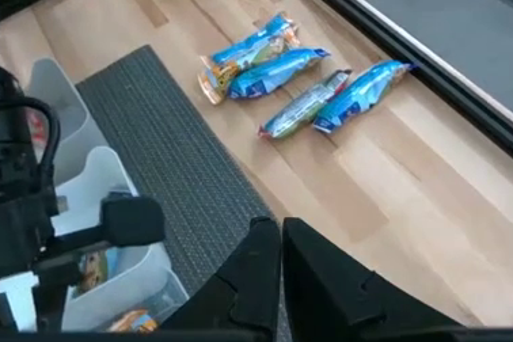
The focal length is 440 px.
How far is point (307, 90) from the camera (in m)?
0.500
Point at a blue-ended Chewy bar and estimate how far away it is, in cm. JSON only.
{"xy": [255, 82], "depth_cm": 52.2}
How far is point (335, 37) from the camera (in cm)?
56.2
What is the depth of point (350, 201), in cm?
44.7
